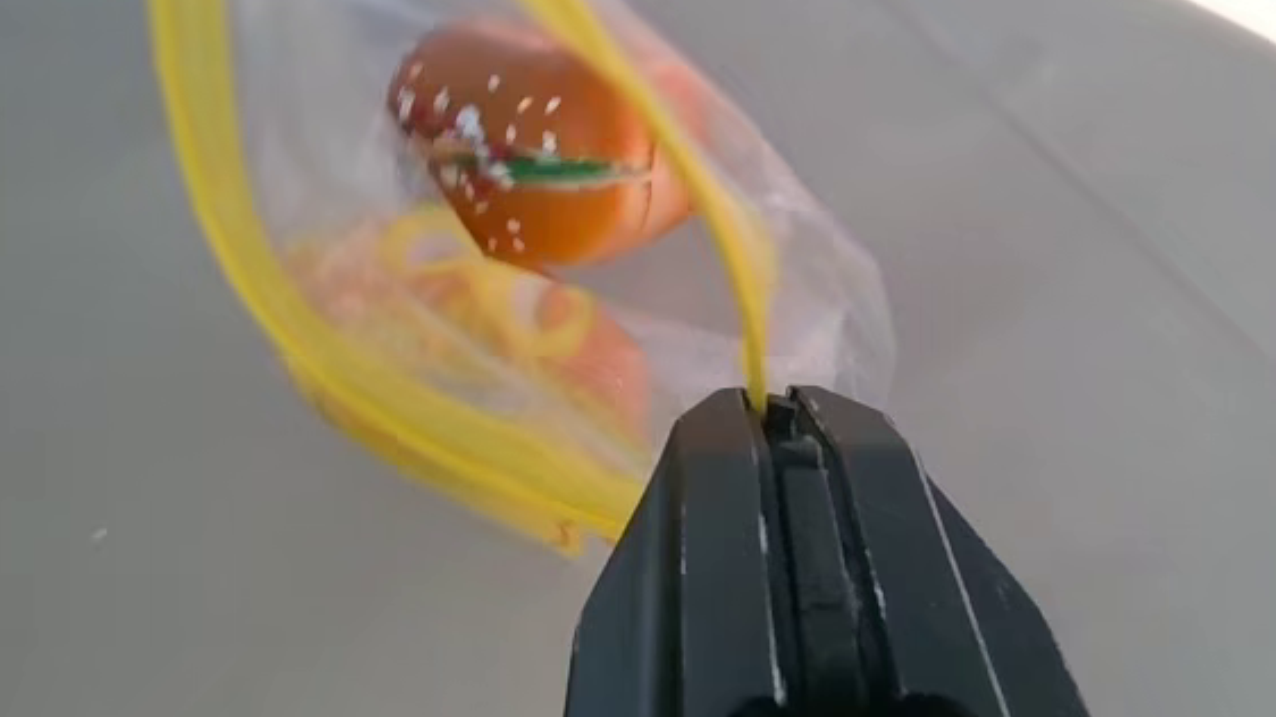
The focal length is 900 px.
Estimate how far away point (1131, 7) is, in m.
0.308
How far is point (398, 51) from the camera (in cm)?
23.4
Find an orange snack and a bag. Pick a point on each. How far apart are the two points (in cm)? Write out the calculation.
Orange snack: pixel (548, 166), depth ≈ 19.7 cm
Bag: pixel (473, 196), depth ≈ 20.0 cm
Gap in the image plane ≈ 1.8 cm
Depth gap = 20.0 - 19.7 = 0.3 cm
Total distance = sqrt(gap in the image plane^2 + depth gap^2) = sqrt(1.8^2 + 0.3^2) = 1.8 cm
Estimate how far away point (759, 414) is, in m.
0.087
